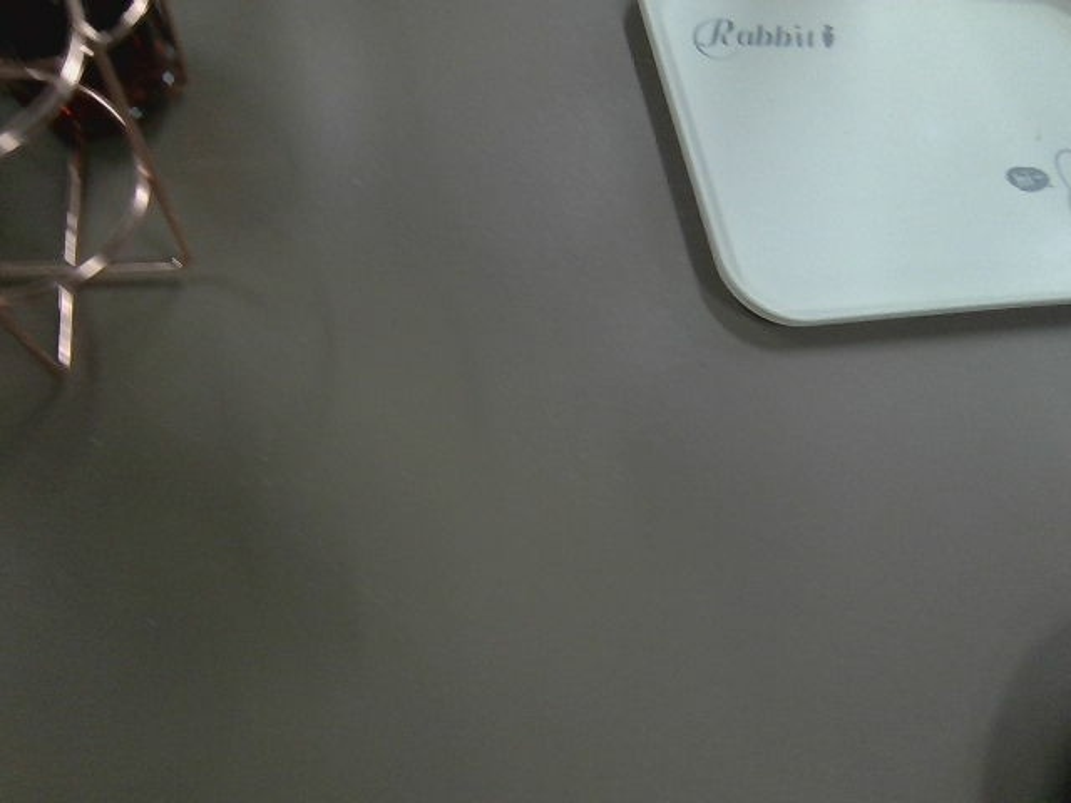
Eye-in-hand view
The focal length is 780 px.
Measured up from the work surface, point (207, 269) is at 0 in.
